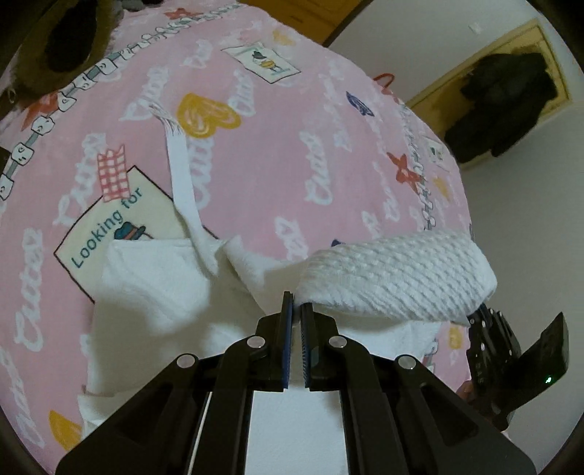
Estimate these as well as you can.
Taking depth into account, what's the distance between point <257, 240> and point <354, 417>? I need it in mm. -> 272mm
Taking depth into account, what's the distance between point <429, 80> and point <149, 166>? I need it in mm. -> 1901mm
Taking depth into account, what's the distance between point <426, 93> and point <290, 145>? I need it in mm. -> 1688mm
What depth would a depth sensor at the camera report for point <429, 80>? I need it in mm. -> 1156mm
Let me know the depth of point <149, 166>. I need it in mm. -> 251mm
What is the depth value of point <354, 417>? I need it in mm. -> 42mm
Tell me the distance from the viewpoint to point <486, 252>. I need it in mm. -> 1292mm
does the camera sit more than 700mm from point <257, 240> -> No
